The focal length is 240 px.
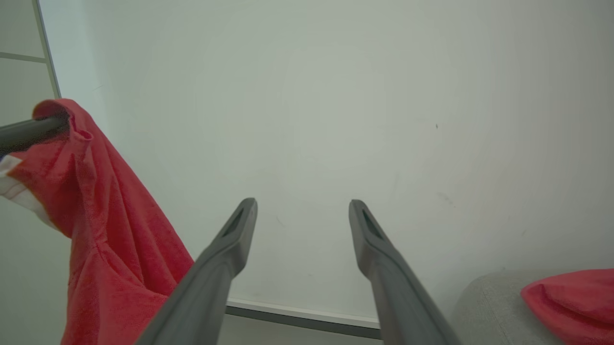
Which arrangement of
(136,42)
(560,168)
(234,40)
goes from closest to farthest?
1. (560,168)
2. (234,40)
3. (136,42)

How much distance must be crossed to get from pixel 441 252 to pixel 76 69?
1258mm

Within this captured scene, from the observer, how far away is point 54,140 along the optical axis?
0.18 m

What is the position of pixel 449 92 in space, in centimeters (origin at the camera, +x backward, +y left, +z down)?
(-47.0, -29.2, -19.8)

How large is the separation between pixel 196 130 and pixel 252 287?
0.54 meters

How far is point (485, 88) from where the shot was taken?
1.470 feet

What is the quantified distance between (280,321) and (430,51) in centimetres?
85.5

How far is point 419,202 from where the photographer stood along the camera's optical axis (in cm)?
54.7

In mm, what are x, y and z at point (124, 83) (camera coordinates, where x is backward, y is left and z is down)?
(-726, 571, -337)

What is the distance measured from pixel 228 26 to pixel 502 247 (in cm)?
83.3

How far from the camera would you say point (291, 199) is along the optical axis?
651 mm

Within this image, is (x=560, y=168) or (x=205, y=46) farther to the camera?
(x=205, y=46)

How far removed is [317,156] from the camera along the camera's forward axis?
1.955ft

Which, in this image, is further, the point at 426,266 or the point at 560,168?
the point at 426,266

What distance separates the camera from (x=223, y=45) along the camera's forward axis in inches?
23.31

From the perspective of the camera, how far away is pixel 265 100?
600 millimetres

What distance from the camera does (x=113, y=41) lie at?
69.3 cm

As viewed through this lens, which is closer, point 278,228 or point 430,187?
point 430,187

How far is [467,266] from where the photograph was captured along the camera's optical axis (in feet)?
1.80

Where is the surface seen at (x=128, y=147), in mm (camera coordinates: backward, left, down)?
(-801, 612, -145)

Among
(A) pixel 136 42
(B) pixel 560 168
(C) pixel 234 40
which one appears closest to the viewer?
(B) pixel 560 168

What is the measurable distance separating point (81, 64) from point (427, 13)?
3.423 ft

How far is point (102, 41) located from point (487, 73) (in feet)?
3.45
